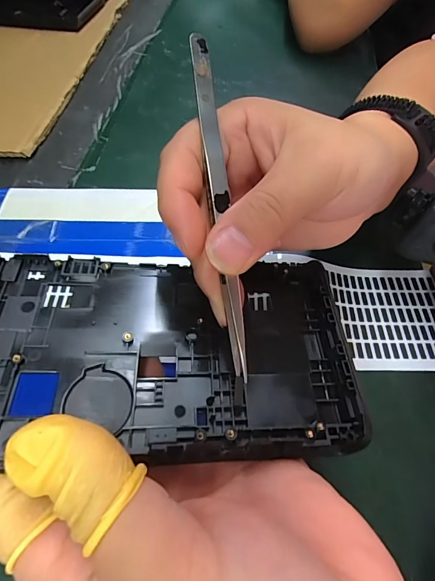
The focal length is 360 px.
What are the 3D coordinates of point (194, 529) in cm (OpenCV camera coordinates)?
(-0.5, 5.2, 9.3)

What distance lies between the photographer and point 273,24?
1.328ft

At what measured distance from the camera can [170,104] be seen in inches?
12.71

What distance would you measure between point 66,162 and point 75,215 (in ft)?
0.213

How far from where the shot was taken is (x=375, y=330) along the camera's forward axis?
226mm

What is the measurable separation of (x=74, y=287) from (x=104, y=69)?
31.1 centimetres

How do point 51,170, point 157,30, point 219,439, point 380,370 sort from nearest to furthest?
point 219,439 < point 380,370 < point 51,170 < point 157,30

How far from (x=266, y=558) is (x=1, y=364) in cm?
10.0

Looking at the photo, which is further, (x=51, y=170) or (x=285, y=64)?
(x=285, y=64)

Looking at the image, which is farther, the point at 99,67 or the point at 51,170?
the point at 99,67

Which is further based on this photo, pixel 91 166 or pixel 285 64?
pixel 285 64

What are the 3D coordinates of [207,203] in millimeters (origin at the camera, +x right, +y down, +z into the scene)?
(-4, -33, 133)

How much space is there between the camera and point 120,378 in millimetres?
136

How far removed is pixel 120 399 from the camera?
133mm

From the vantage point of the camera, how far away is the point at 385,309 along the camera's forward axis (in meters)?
0.232

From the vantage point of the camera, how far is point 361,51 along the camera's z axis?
1.234ft

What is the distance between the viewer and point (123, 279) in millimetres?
156

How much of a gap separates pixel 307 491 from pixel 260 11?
1.754 feet

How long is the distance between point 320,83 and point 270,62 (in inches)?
2.44

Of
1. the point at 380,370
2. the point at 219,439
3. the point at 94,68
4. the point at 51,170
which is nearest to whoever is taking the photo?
the point at 219,439

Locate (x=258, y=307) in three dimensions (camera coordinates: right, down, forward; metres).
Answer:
(0.017, 0.006, 0.160)

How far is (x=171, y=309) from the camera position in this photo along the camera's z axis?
0.152 meters

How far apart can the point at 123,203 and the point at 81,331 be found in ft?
0.457
